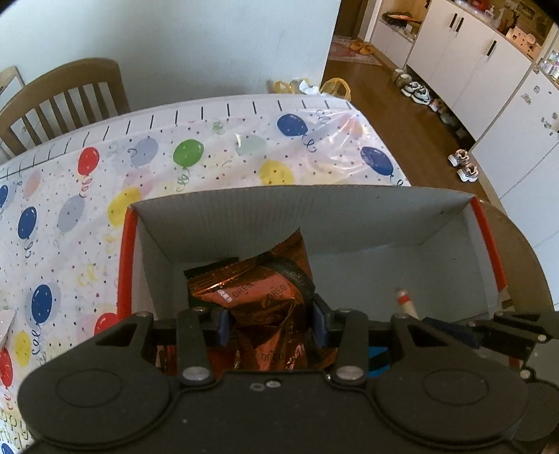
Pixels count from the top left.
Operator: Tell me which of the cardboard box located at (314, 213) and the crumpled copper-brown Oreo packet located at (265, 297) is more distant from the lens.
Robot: the cardboard box
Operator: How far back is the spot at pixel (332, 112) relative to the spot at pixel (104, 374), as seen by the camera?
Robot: about 0.299 m
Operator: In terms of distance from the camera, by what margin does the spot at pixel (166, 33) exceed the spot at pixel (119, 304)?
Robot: about 0.519 m
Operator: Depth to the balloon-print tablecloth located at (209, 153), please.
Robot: about 0.297 m
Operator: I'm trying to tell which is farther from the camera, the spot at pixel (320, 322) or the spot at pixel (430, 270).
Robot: the spot at pixel (430, 270)
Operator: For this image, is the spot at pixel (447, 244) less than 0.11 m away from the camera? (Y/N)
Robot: N
